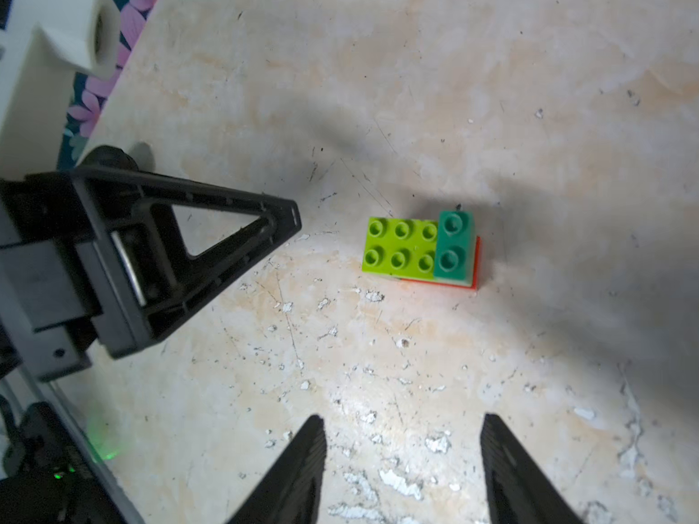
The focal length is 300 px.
What's the length of the vector from the lime-green brick at (x=396, y=248) to the spot at (x=409, y=260), in inches?

0.4 inches

What's the camera depth reading for the lime-green brick at (x=396, y=248), in inches?

6.4 inches

How far from the camera would you say the small dark-green brick at (x=452, y=245) is, in inches?

5.4 inches

So how far away from us is the spot at (x=63, y=321) in this picture, in inches?

4.4 inches

In this picture, how far from the camera is the spot at (x=303, y=74), in inches?

11.5 inches

From where this photo was taken, how far away is the spot at (x=285, y=434), in inches?

9.5 inches

Need the farther of the spot at (x=339, y=204) and the spot at (x=409, y=260) from the camera.

the spot at (x=339, y=204)

i need the depth for the spot at (x=334, y=512)
(in inches)

8.4 inches

